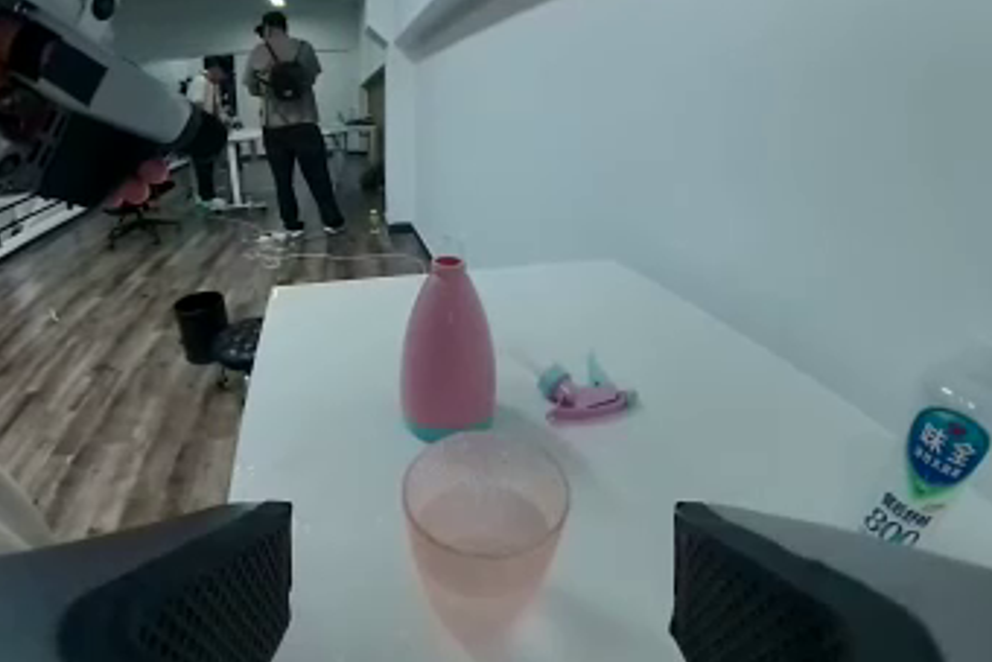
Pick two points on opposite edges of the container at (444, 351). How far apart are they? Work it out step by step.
Physical size ≈ 7.2 cm
Edges: (404, 347), (494, 347)
Apparent size = 494 − 404 = 90 px
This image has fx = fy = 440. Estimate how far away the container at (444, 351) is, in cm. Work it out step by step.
Distance from the camera = focal length × physical size ÷ apparent size = 440 × 7.2 ÷ 90 = 35.2 cm
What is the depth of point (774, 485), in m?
0.312
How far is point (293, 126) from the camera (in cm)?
289.5
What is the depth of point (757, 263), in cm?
57.0
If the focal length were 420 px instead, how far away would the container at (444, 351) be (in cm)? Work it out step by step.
Distance from the camera = focal length × physical size ÷ apparent size = 420 × 7.2 ÷ 90 = 33.6 cm
